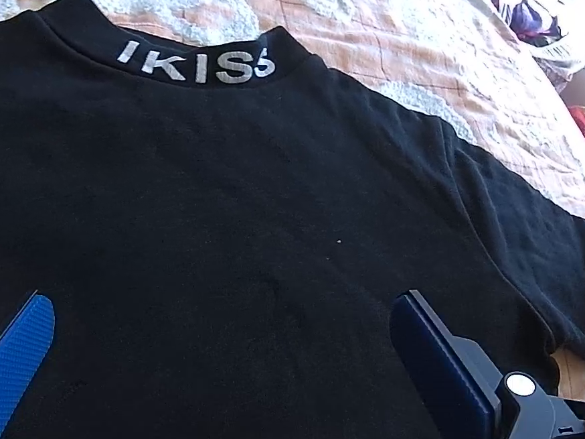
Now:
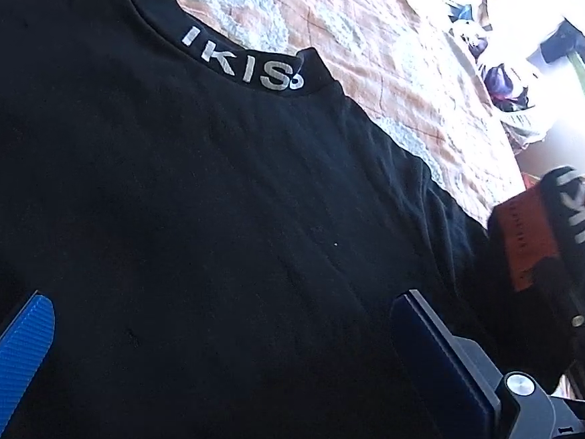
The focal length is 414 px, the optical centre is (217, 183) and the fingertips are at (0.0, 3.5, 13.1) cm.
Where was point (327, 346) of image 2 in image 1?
[326, 359]
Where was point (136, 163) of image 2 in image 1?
[66, 202]
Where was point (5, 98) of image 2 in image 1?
out of view
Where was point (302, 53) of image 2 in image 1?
[266, 35]
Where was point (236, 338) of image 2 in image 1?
[199, 374]
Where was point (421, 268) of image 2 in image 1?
[458, 243]
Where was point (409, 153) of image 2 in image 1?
[424, 114]
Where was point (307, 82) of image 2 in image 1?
[278, 65]
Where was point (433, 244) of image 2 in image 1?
[470, 213]
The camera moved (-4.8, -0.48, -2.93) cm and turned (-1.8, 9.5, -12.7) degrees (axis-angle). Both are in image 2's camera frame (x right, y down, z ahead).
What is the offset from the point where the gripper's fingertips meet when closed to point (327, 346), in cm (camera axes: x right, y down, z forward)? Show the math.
In image 1: (326, 359)
Lens distortion: noticeable, but triangulation still works here
With the camera's turn undone = (326, 359) rotated by (1.8, -9.5, 12.7) degrees = (217, 352)
Disparity in x = 217 − 327 = -110 px
Pixels from centre = 217 − 217 = 0 px
Depth = (focal length × move right − pixels from centre × move ahead) ÷ disparity = (414 × (-4.8) − 0 × (-2.93)) ÷ (-110) = (-1987.2 − 0) ÷ (-110) = -1987.2 ÷ (-110) = 18.1 cm
Right of the camera ≈ 5.3 cm
Down from the camera ≈ 7.7 cm
Offset = (right, down, depth) − fingertips = (5.3, 7.7, 18.1) − (0.0, 3.5, 13.1) = (5.3, 4.2, 5.0) cm
Would the fingertips close on that exact spot? no
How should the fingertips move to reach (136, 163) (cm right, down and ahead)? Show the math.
In image 1: (66, 202)
Lens distortion: small
With the camera's turn undone = (66, 202) rotated by (1.8, -9.5, 12.7) degrees = (-16, 146)
Disparity in x = -16 − 136 = -152 px
Pixels from centre = -16 − 217 = -233 px
Depth = (focal length × move right − pixels from centre × move ahead) ÷ disparity = (414 × (-4.8) − (-233) × (-2.93)) ÷ (-152) = (-1987.2 − 682.69) ÷ (-152) = -2669.89 ÷ (-152) = 17.6 cm
Right of the camera = (x − centre x) × depth ÷ focal length = (136 − 217) × 17.6 ÷ 414 = -3.4 cm
Down from the camera = (y − centre y) × depth ÷ focal length = (163 − 183) × 17.6 ÷ 414 = -0.9 cm
Offset = (right, down, depth) − fingertips = (-3.4, -0.9, 17.6) − (0.0, 3.5, 13.1) = (-3.4, -4.4, 4.5) cm
Would the fingertips close on that exact spot? no
